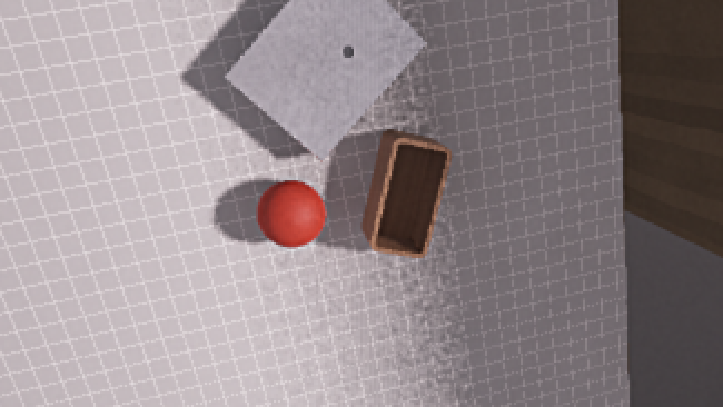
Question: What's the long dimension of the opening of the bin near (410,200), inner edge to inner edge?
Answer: 7 cm

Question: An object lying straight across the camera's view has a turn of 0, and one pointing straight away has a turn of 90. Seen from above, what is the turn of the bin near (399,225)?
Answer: 77°

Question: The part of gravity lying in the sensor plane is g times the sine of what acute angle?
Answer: 17°

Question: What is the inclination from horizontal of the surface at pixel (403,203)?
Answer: 1°

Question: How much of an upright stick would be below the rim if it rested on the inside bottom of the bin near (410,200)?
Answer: 3 cm

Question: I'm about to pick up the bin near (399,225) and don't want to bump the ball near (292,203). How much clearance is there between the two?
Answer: 3 cm

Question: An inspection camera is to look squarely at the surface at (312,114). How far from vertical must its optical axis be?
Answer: 0°

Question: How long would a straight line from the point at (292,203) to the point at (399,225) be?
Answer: 9 cm

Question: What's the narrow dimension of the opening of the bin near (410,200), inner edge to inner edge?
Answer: 3 cm

